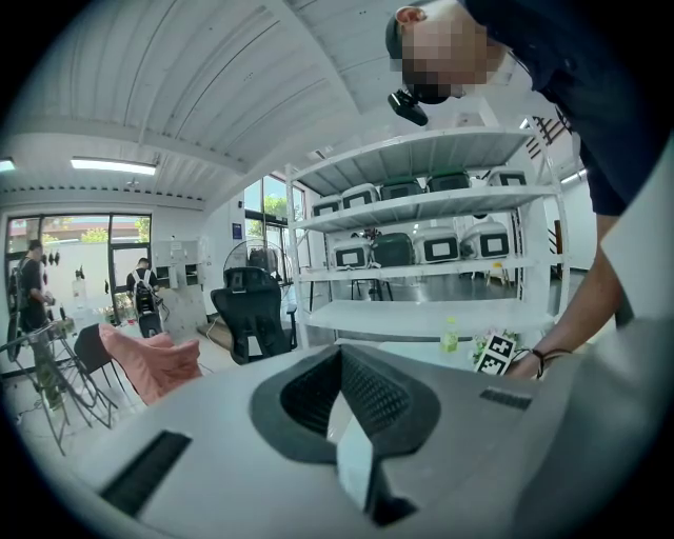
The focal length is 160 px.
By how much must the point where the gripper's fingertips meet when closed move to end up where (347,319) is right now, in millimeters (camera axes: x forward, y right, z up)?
(1088, 64, -350)

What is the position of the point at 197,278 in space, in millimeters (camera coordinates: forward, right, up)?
(2691, -2938, -225)

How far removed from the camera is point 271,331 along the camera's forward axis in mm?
1132

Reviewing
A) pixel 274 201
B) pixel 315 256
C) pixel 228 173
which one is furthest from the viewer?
pixel 315 256

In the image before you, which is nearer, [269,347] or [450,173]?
[450,173]

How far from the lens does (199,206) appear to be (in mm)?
2941

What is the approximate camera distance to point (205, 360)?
5.165ft

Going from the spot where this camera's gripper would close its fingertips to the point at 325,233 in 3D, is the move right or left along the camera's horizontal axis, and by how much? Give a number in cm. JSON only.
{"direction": "left", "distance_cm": 13.7}

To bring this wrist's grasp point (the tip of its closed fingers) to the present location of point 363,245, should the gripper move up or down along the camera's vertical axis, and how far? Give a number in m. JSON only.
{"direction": "up", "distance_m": 0.219}

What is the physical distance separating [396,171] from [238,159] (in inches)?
93.62

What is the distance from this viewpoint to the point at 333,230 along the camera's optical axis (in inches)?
62.70

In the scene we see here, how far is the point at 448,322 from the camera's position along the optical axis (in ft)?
1.75

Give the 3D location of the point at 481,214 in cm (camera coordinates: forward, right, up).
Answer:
(108.1, 127.6, 47.5)

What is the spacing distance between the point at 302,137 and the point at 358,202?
4.682 ft

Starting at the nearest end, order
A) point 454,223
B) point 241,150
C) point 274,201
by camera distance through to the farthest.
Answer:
1. point 241,150
2. point 454,223
3. point 274,201

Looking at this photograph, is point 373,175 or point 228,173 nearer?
point 373,175

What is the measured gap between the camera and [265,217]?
5.17 meters

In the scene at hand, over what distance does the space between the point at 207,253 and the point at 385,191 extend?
12.373ft

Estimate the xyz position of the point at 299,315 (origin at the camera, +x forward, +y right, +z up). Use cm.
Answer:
(126.6, -31.6, -39.5)

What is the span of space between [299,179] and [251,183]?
1848mm

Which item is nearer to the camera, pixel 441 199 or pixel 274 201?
pixel 441 199

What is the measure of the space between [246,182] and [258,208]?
279.3 centimetres

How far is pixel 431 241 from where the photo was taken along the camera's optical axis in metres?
0.97

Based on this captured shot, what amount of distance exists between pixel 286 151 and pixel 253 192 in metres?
3.72

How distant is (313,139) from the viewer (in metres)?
1.64

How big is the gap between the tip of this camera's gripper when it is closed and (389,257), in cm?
108.2

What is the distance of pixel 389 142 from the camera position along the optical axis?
2.768 ft
